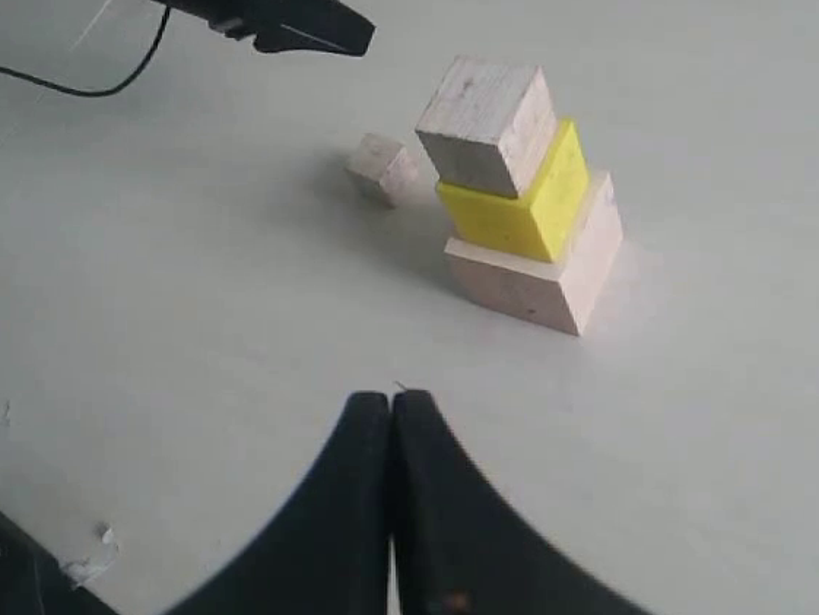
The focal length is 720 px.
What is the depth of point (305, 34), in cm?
47.0
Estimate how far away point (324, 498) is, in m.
0.084
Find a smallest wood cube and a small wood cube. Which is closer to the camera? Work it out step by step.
Smallest wood cube: pixel (381, 170), depth ≈ 57.6 cm
Small wood cube: pixel (486, 127), depth ≈ 35.0 cm
Depths: 35.0 < 57.6
Closer to the camera: small wood cube
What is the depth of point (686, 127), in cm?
53.0
